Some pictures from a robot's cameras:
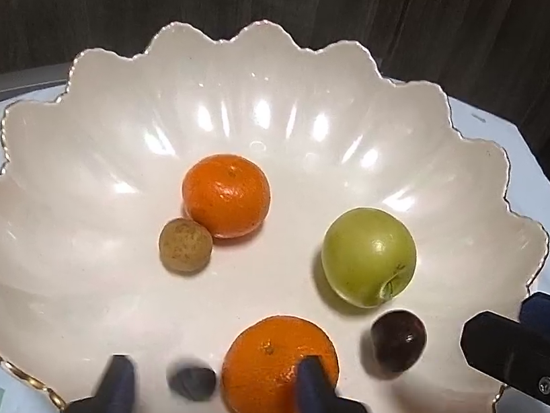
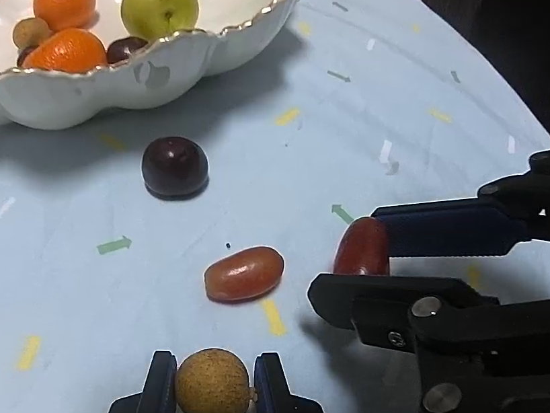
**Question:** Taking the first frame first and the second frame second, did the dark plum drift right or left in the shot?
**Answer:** left

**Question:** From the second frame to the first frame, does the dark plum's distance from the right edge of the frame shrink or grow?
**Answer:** shrink

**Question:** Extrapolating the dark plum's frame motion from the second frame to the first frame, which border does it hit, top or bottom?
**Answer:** bottom

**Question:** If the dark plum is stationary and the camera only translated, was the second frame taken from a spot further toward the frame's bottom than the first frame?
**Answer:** yes

